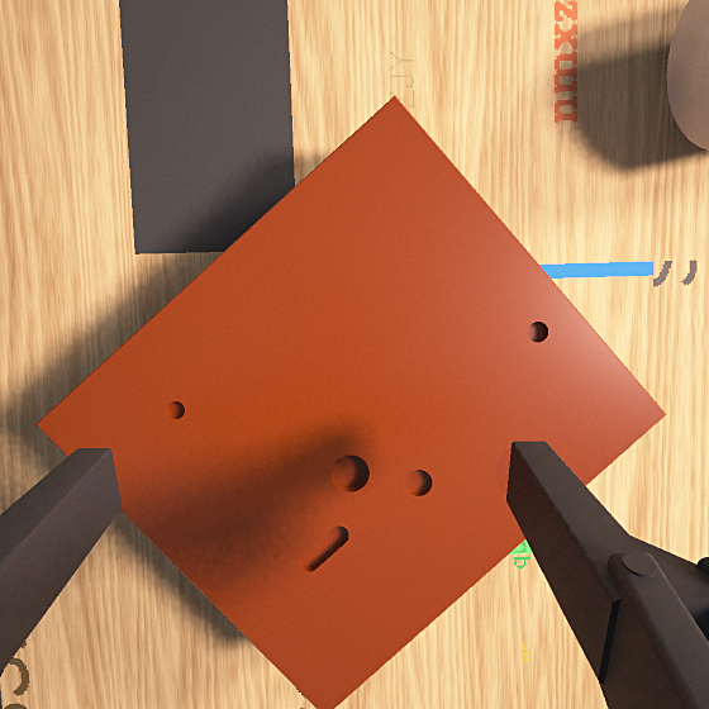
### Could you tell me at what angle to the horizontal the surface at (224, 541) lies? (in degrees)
Approximately 0°

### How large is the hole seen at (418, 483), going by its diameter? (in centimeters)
Approximately 1 cm

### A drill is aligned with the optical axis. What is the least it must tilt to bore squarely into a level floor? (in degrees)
Approximately 5°

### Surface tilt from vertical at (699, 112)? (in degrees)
Approximately 0°

